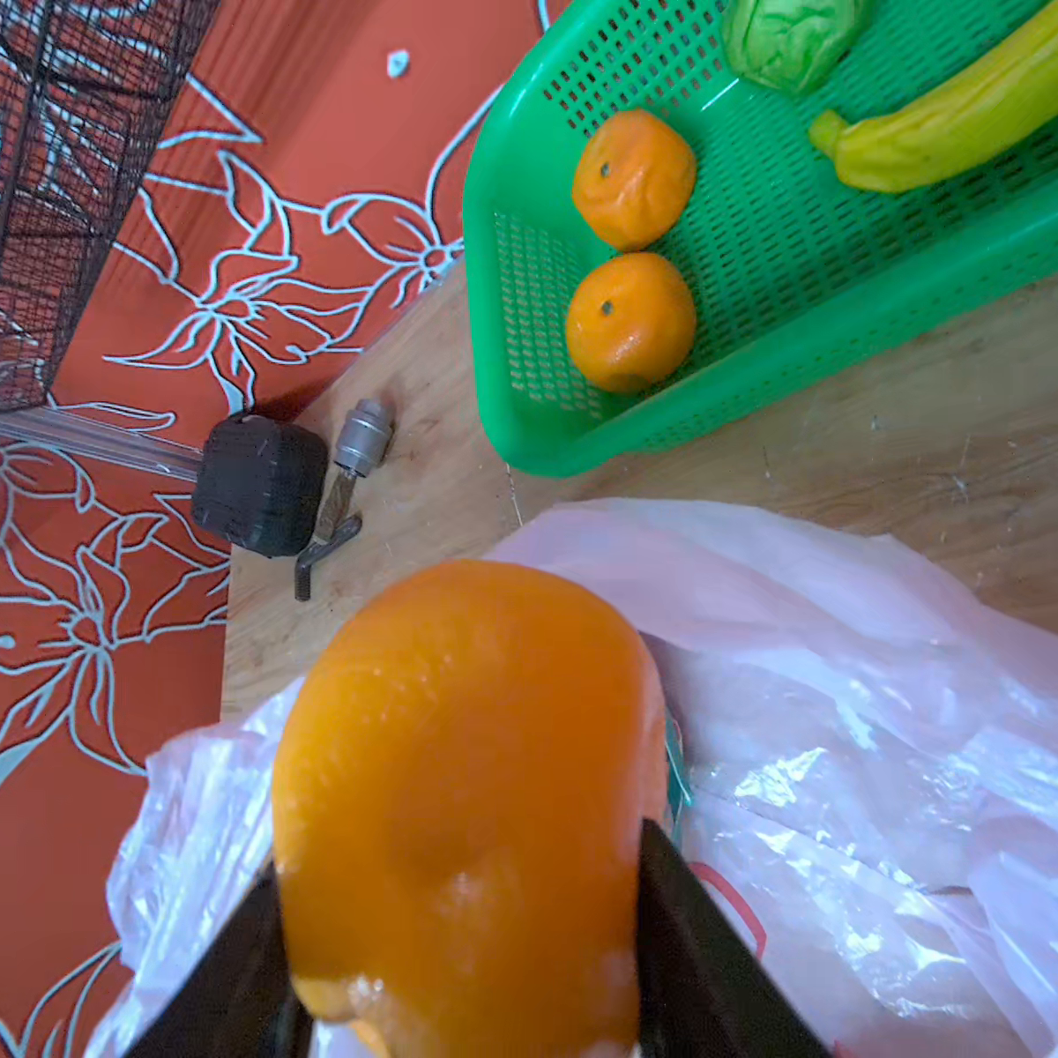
**What's the as-the-crow-flies distance from the banana at (993,104) to the green basket at (823,270) in cm?**
8cm

**Could you tell me the width of the orange at (634,178) in cm?**
7cm

**Who is nearer to the camera, the banana at (993,104) or the orange at (634,178)?**
the banana

